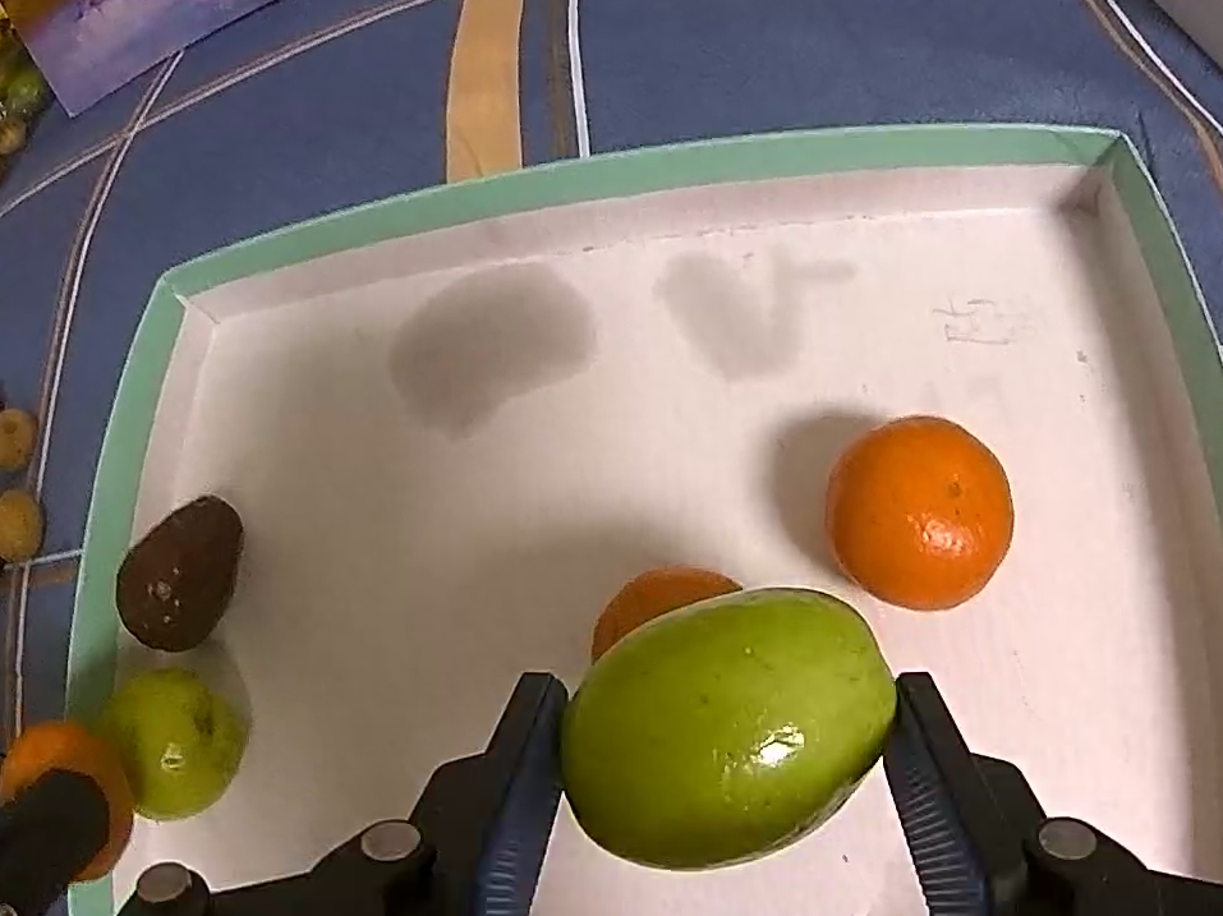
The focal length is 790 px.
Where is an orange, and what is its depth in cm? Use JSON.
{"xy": [916, 515], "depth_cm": 14.1}
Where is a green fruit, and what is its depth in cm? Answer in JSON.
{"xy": [739, 717], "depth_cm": 8.8}
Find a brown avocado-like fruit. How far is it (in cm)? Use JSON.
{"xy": [179, 579], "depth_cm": 16.4}
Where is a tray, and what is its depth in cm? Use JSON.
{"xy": [463, 405], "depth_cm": 19.6}
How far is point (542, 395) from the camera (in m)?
0.194
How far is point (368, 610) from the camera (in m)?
0.180
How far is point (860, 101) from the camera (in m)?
0.212
